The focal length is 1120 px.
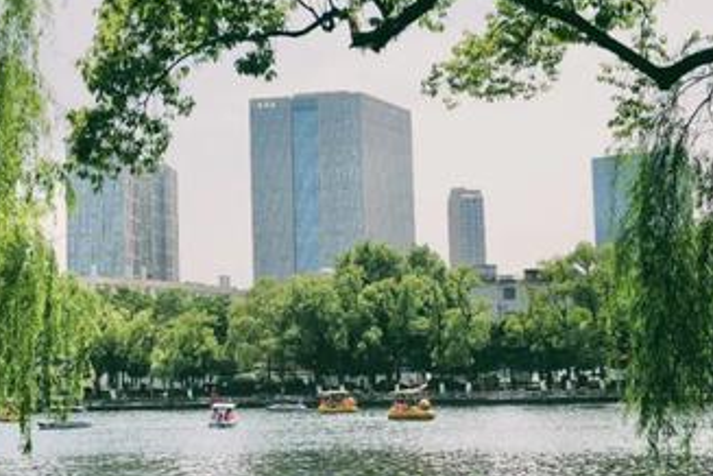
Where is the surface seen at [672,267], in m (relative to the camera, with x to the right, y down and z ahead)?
(3.27, 0.31, 12.06)

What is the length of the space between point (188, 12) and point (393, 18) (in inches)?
82.7

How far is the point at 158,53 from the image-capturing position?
446 inches

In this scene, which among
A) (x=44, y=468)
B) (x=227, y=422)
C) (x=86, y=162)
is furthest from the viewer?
(x=227, y=422)

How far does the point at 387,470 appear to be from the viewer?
39620mm

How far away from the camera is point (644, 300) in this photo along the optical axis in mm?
12465

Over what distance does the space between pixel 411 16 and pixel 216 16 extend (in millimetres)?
2236

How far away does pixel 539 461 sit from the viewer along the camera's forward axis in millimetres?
40877

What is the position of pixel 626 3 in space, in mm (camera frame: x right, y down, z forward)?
(3140, -2739, 13618)

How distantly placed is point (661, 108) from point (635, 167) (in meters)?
0.99

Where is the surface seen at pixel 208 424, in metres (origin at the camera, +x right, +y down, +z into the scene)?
(-10.06, 12.65, 75.35)

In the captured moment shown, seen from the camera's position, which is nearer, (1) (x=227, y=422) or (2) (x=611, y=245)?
(2) (x=611, y=245)

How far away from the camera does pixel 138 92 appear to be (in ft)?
37.5

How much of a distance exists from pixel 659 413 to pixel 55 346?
8.79m

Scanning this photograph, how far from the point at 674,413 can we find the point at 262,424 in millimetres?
63723

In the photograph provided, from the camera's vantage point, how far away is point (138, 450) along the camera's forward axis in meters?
53.5

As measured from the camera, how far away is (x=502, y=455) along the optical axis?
147 feet

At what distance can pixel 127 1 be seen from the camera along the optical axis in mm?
11149

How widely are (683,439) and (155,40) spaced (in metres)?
7.06

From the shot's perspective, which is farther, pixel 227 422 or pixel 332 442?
pixel 227 422

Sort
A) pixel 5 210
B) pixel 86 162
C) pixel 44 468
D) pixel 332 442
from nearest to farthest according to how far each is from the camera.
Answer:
pixel 86 162, pixel 5 210, pixel 44 468, pixel 332 442

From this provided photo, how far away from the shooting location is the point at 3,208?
13932 millimetres

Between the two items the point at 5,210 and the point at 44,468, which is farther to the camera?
the point at 44,468
